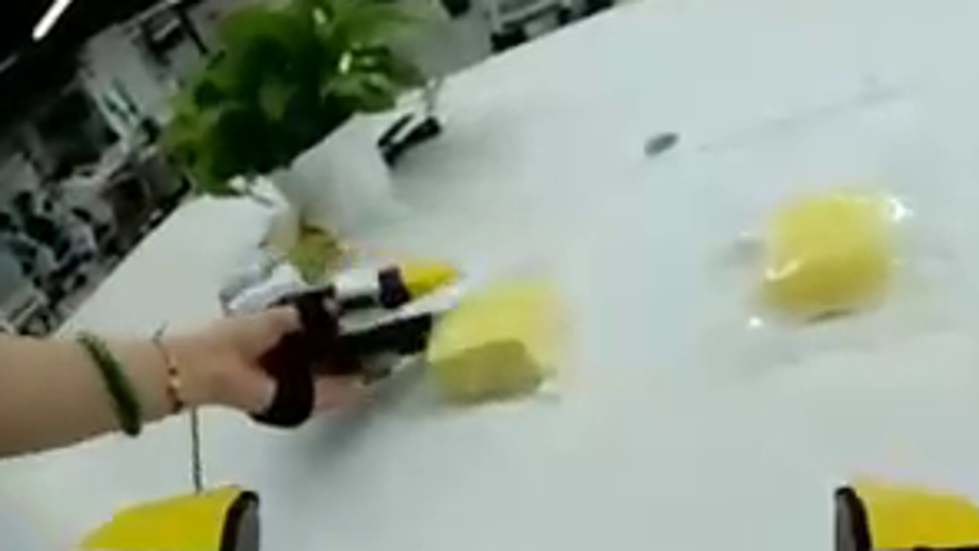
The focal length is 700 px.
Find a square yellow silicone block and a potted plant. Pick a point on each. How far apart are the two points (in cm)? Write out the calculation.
Square yellow silicone block: at (496, 343), depth ≈ 46.0 cm
Potted plant: at (313, 61), depth ≈ 83.1 cm
Offset across the image ≈ 36.5 cm
Depth offset = 83.1 - 46.0 = 37.1 cm
Total distance = √(offset across the image² + depth offset²) = √(36.5² + 37.1²) = 52.0 cm
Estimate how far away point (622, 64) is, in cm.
94.1
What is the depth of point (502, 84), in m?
1.159
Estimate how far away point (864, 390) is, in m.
0.323
